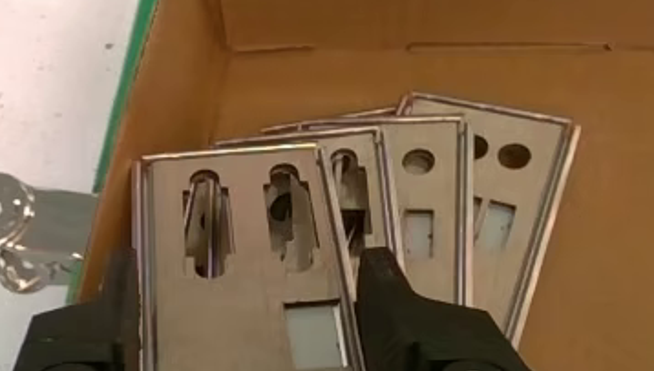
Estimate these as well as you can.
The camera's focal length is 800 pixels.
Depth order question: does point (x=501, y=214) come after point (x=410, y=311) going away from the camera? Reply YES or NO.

YES

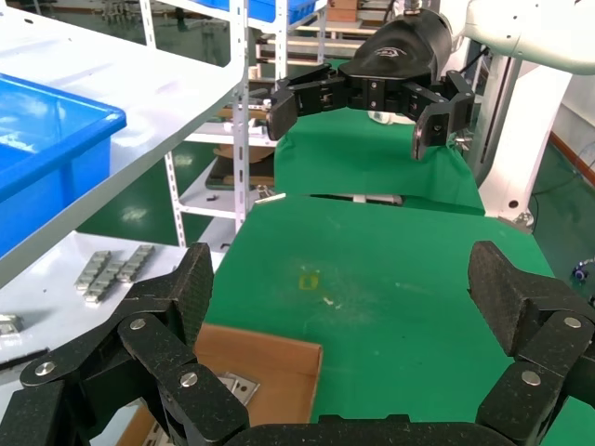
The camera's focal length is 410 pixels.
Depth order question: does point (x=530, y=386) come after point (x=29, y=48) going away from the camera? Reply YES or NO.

NO

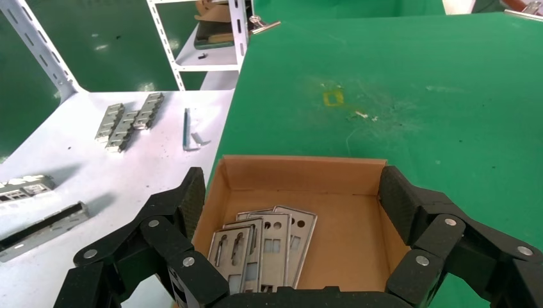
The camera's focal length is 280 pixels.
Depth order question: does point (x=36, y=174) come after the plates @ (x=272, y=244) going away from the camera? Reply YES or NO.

YES

